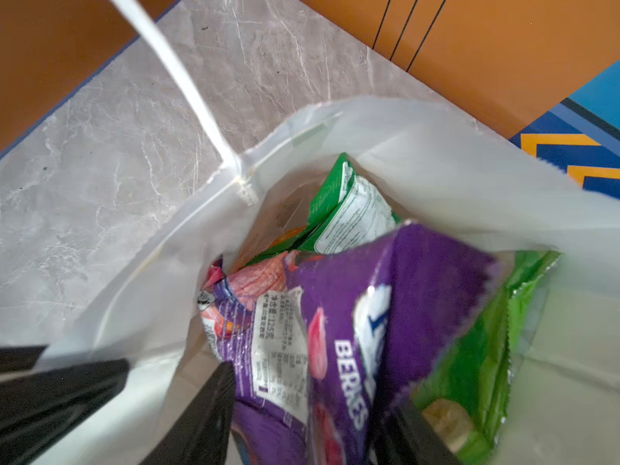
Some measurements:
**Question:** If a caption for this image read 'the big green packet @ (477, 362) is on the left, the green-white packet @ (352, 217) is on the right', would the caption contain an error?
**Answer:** yes

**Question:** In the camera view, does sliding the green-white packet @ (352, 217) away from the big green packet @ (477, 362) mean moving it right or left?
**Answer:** left

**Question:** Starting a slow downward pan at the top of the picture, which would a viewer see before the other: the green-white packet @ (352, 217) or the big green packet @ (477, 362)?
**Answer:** the green-white packet

